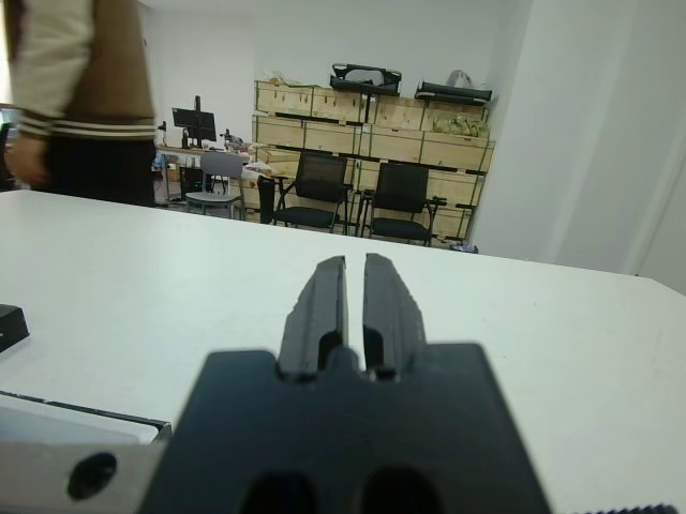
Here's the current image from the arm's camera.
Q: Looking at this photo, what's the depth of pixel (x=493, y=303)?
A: around 44.0 centimetres
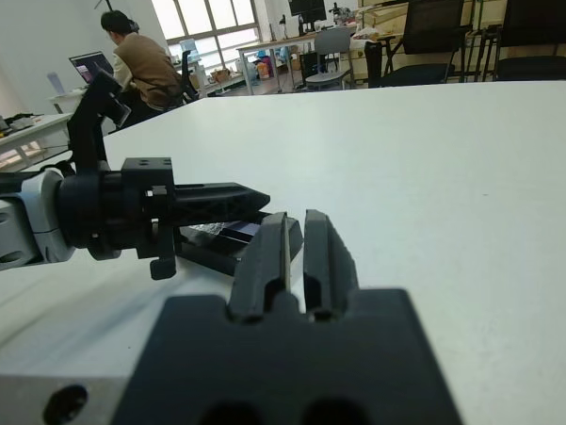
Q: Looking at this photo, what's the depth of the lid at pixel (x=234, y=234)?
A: around 24.7 centimetres
